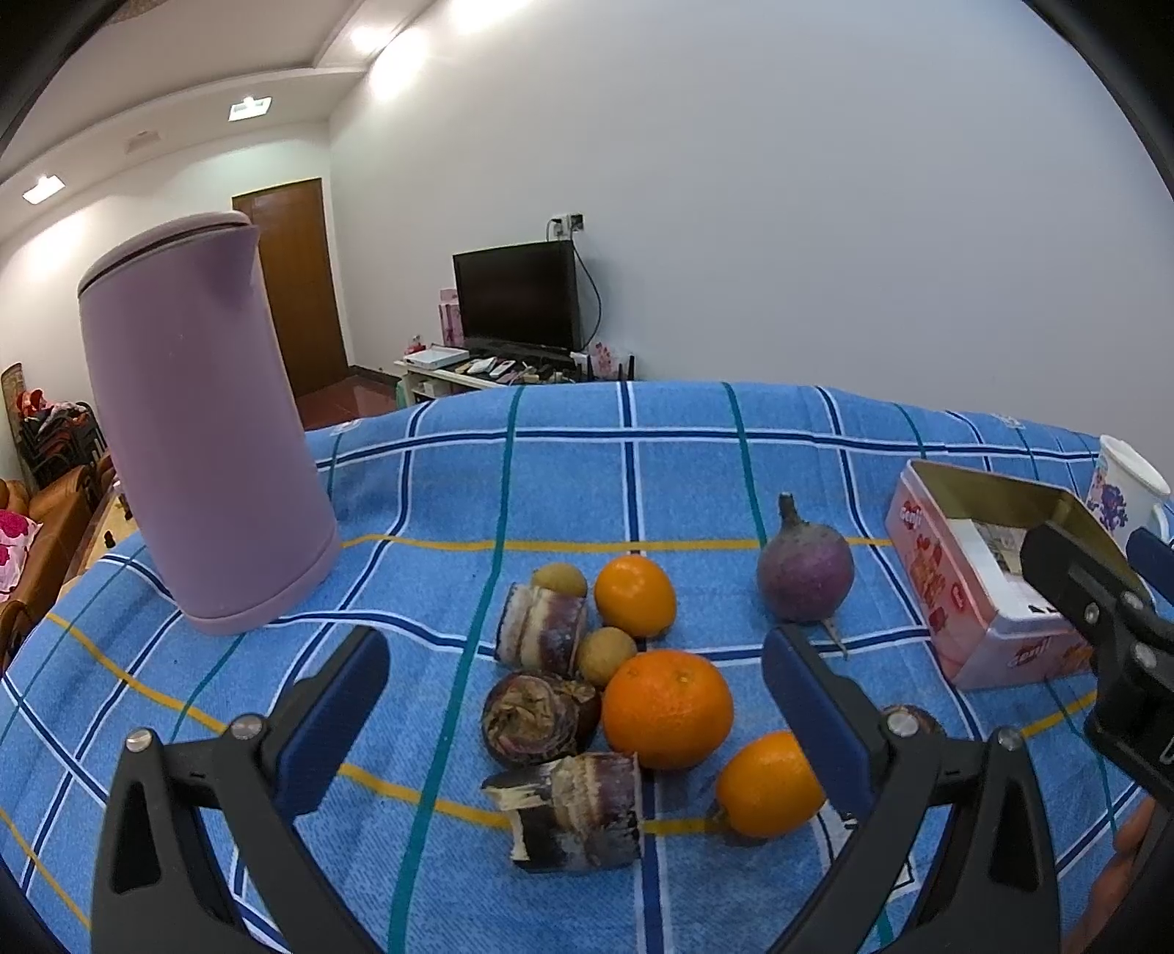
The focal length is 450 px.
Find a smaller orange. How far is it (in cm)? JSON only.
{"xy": [633, 591], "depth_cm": 19.6}
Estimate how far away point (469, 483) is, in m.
0.29
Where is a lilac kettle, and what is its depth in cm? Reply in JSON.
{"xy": [202, 425], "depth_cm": 16.6}
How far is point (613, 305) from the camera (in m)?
1.60
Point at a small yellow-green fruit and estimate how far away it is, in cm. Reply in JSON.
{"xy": [560, 577], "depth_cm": 21.0}
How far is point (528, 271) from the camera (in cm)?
162.8
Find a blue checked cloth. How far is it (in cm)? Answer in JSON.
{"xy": [454, 494], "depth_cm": 28.9}
